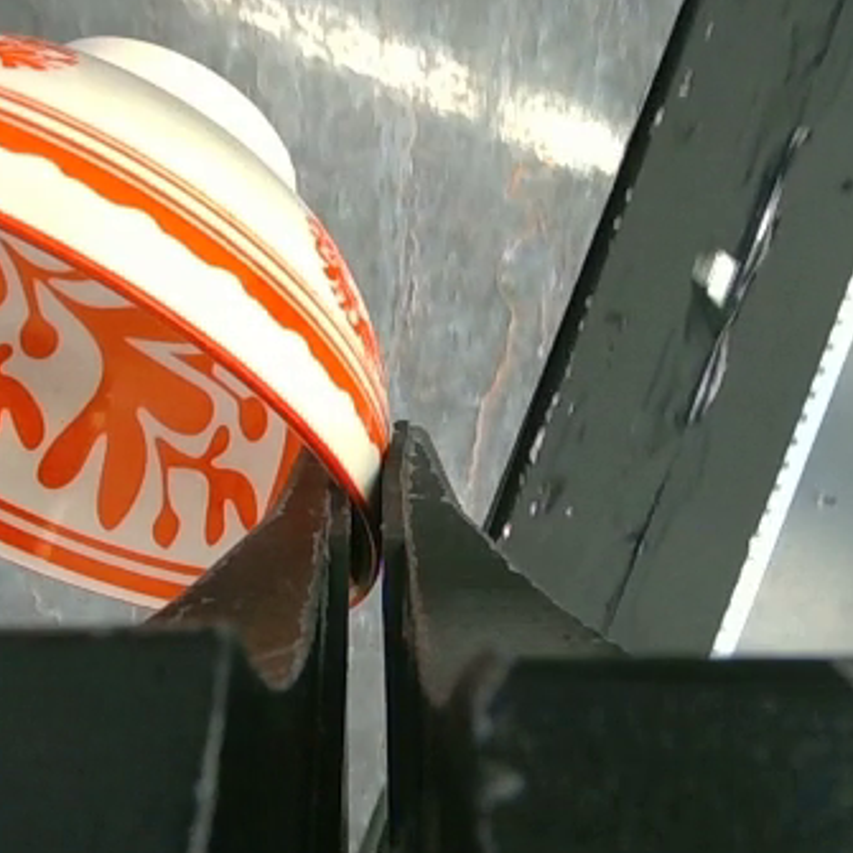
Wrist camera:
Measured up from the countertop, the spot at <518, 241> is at 0 mm.
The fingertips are 207 mm off the countertop.
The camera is 345 mm above the countertop.
